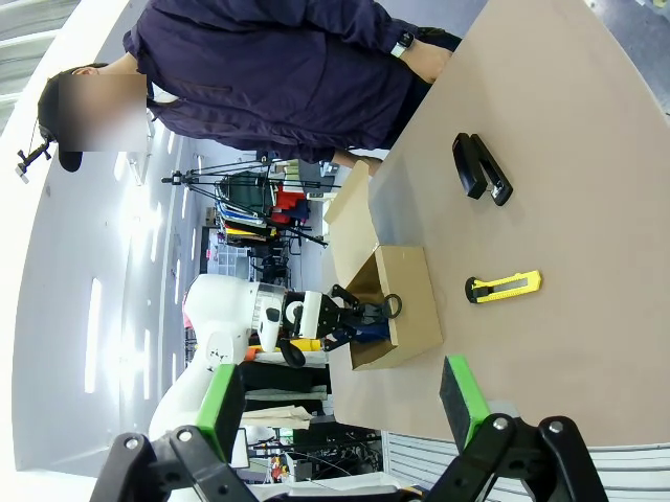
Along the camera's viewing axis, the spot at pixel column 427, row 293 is 628 millimeters out.
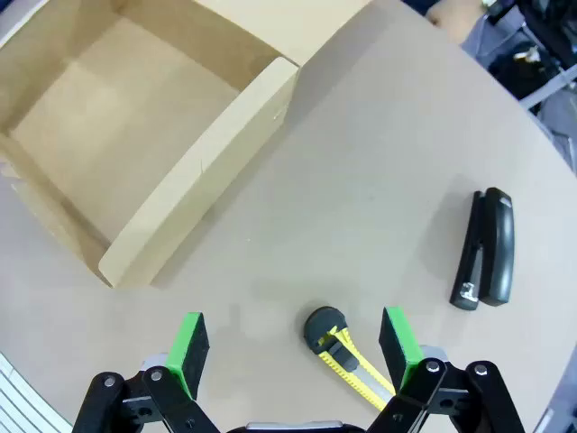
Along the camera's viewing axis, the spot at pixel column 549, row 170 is 335 millimeters out.
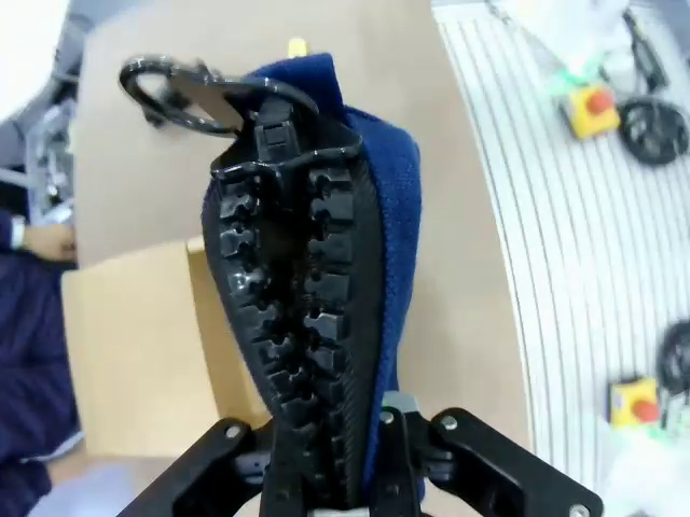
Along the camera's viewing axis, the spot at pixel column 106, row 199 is 511 millimeters out.
